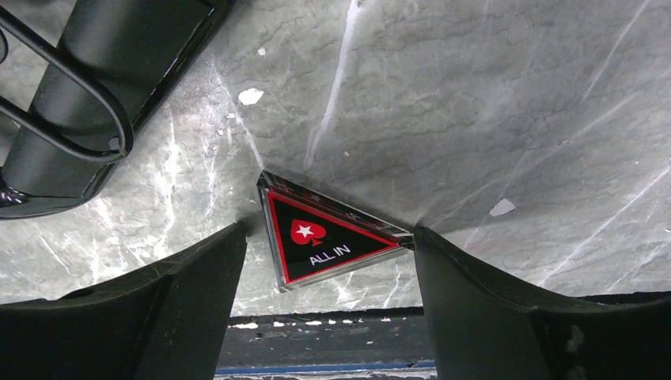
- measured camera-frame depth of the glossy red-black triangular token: 0.15 meters.
